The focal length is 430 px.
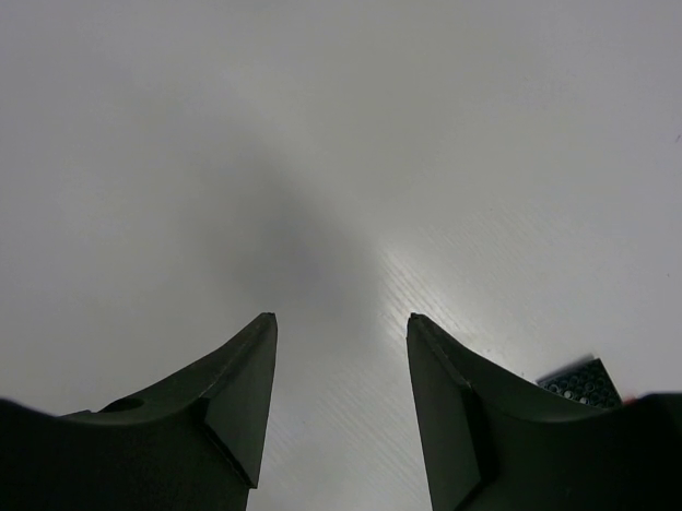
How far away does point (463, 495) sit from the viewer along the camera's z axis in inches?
3.17

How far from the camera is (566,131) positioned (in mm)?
319

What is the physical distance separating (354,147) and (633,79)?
21.7 centimetres

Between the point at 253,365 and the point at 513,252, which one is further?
the point at 513,252

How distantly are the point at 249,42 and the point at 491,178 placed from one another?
21.1cm

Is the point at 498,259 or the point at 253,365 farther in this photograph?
the point at 498,259

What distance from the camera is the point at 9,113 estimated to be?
333 mm

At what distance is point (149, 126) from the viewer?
33.0cm

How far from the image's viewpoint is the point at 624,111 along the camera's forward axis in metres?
0.318

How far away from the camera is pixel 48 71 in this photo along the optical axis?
333 millimetres

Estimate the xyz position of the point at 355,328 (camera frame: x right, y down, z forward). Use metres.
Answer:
(0.011, 0.054, 0.320)

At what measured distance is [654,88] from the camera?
31.8 cm

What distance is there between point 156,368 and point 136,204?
12.5cm

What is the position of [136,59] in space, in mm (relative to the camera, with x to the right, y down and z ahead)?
(-157, -151, 332)

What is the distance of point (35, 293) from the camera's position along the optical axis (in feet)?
1.079

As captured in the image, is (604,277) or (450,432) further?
(604,277)

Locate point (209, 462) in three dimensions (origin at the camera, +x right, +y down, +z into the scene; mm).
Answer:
(-23, 36, 74)

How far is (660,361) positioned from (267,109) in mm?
350

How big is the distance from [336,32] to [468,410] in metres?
0.320

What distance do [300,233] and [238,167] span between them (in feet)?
0.223

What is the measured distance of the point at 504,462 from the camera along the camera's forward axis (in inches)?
2.38
